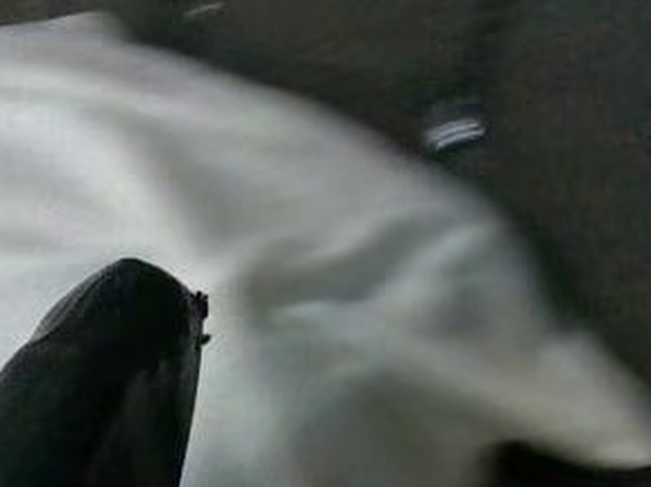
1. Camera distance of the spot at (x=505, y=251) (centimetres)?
28.3 centimetres
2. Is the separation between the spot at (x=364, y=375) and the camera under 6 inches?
No
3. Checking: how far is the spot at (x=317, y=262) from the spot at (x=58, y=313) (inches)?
6.7 inches
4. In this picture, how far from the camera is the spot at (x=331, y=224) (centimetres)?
27.7 centimetres
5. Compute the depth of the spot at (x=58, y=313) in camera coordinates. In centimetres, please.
8.9 centimetres
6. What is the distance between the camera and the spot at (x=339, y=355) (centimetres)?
24.2 centimetres
